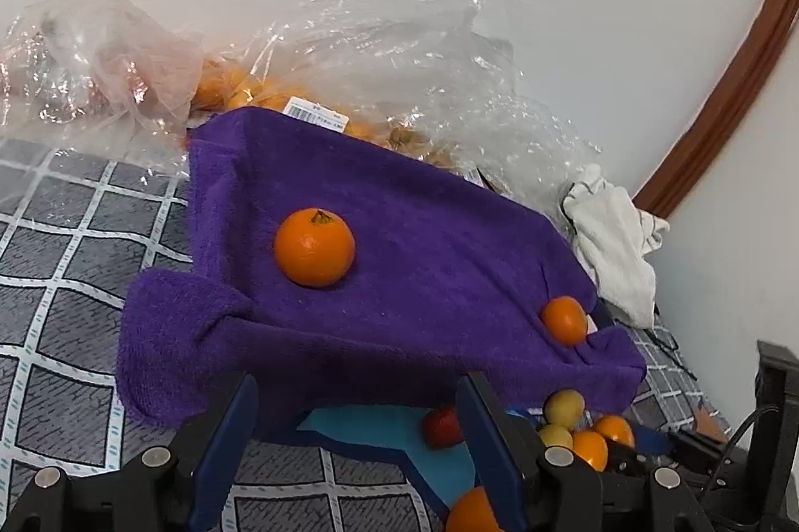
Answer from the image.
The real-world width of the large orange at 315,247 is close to 4.2 centimetres.
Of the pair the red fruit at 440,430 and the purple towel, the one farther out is the purple towel.
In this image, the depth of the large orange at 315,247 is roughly 19.6 centimetres.
